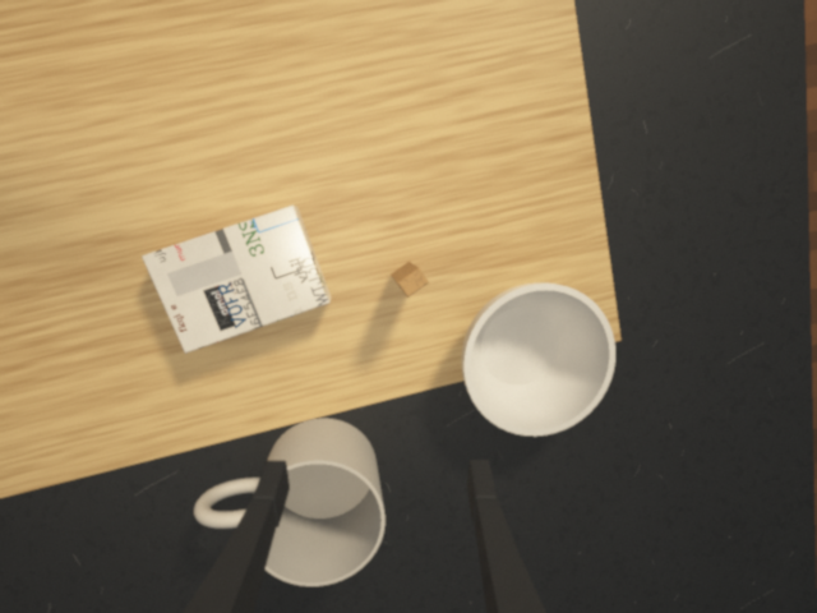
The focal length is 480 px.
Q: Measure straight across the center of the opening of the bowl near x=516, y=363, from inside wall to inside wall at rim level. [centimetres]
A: 10.1
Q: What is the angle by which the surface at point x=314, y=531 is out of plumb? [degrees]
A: 2
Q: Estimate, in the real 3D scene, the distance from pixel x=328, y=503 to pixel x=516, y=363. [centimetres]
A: 18.5
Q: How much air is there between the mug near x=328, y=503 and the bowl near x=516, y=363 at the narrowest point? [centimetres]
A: 8.4
